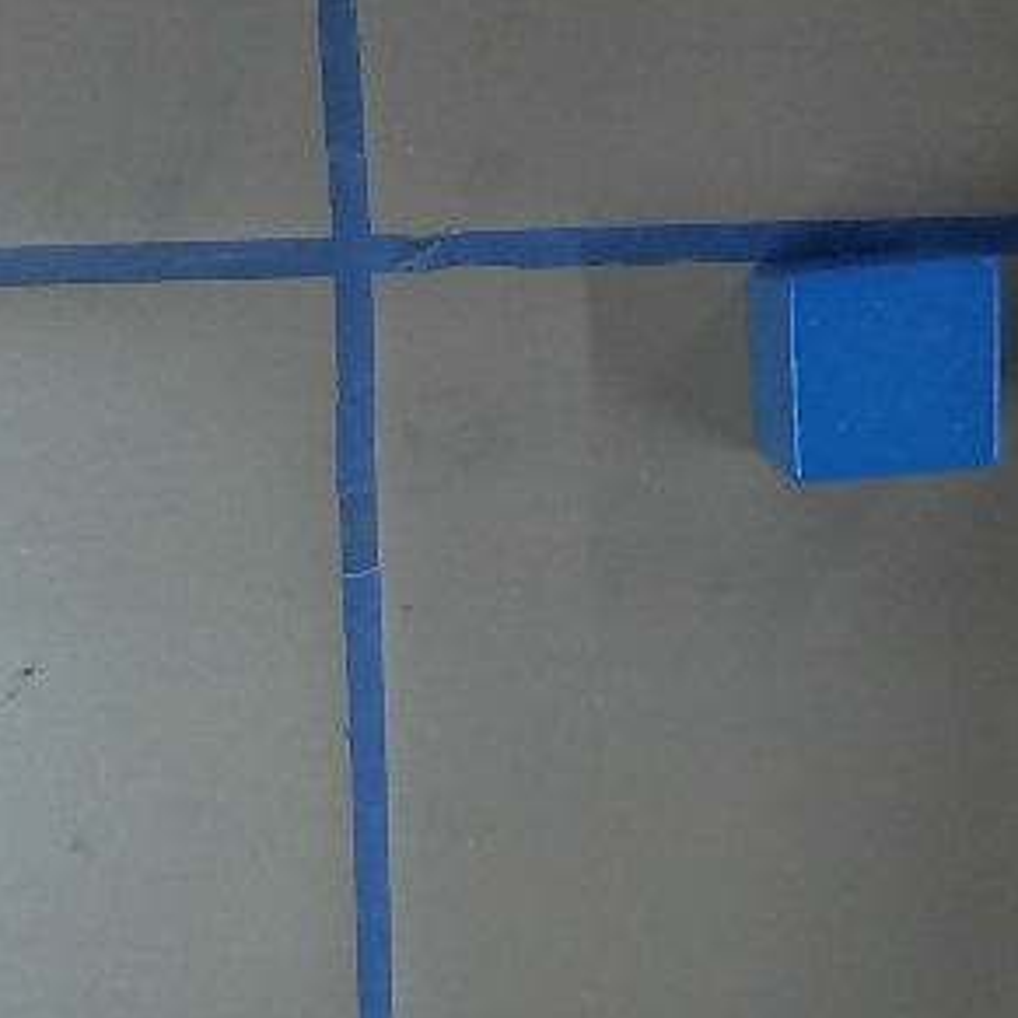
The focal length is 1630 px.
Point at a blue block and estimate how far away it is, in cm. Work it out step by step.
Position in the image: (876, 362)
Opposite edges: (755, 376), (999, 366)
Span in the image = sqrt((999 - 755)^2 + (376 - 366)^2) = 244 px
Actual span: about 5.8 cm
Depth = focal length * actual span / span in the image = 1630 * 5.8 / 244 = 38.7 cm
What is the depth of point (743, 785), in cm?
45.8
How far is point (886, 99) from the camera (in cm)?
41.0
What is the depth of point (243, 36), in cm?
40.7
